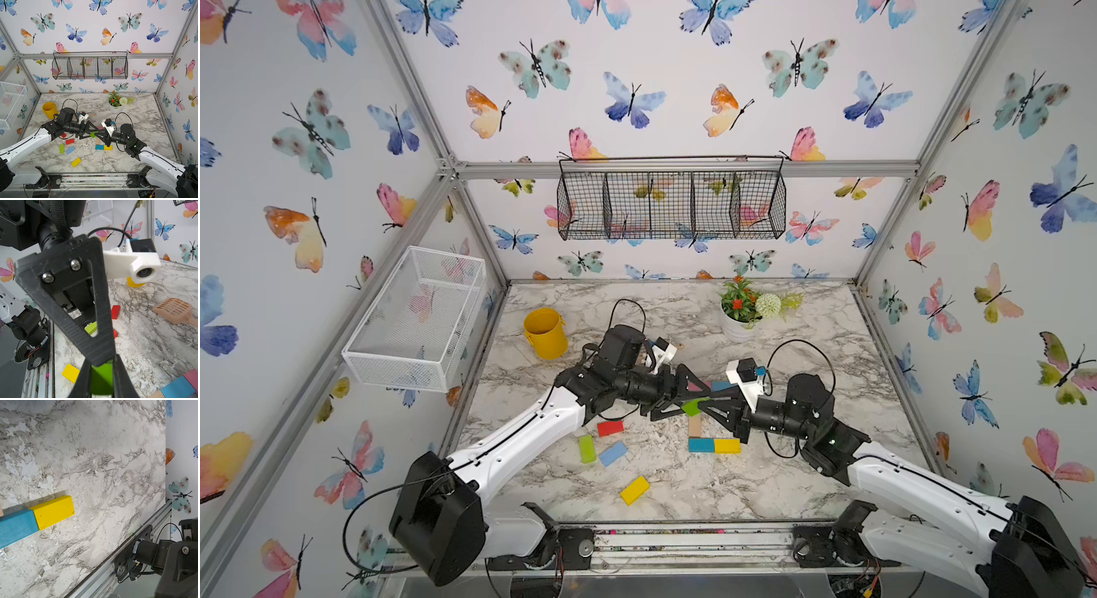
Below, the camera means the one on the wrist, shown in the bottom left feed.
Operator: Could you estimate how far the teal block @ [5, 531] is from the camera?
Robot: ~23.8 cm
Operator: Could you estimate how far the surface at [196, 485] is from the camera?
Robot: ~60.9 cm
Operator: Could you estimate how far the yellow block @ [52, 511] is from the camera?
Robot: ~27.9 cm
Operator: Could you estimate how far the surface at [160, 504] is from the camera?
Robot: ~63.5 cm
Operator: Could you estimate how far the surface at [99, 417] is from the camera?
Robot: ~34.6 cm
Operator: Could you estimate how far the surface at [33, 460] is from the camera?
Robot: ~26.9 cm
